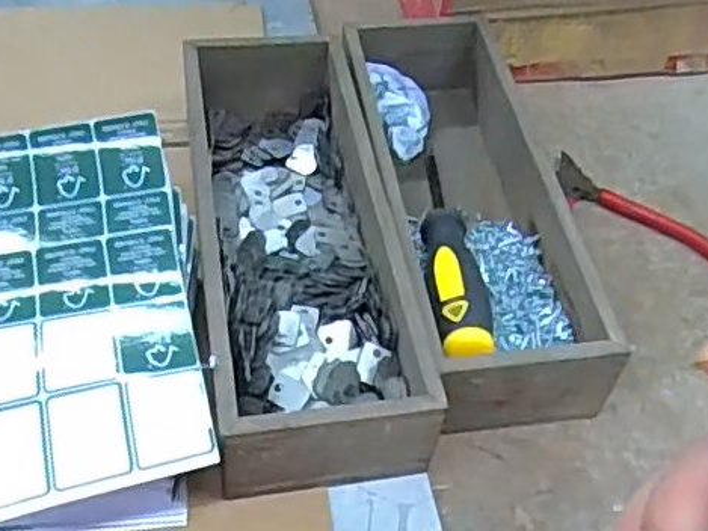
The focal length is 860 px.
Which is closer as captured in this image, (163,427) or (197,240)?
(163,427)

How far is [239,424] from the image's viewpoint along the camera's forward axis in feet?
1.205

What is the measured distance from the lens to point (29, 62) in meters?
0.622

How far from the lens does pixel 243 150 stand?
55.4 centimetres

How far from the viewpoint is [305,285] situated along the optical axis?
1.500 ft

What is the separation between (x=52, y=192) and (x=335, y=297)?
0.160m

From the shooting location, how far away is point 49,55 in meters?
0.628

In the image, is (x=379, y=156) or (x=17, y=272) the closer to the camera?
(x=17, y=272)

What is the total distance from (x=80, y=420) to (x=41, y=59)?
0.358 m

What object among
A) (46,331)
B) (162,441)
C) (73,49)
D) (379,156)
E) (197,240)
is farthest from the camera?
(73,49)

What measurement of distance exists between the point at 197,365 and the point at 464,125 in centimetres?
30.7

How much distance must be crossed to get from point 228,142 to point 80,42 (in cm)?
16.6

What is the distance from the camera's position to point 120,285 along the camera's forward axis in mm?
418

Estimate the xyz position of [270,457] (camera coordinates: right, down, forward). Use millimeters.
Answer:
(-37, 86, 385)

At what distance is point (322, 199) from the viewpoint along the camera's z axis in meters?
0.529

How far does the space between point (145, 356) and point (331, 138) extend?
0.223m

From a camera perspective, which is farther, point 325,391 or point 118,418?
point 325,391

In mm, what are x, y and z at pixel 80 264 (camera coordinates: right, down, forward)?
(-136, 0, 426)

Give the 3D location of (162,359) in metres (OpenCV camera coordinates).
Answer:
(-0.087, 0.043, 0.387)

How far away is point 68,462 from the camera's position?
0.354 metres

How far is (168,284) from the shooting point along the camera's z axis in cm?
42.3

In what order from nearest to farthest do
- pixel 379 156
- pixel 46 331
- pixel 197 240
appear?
1. pixel 46 331
2. pixel 197 240
3. pixel 379 156
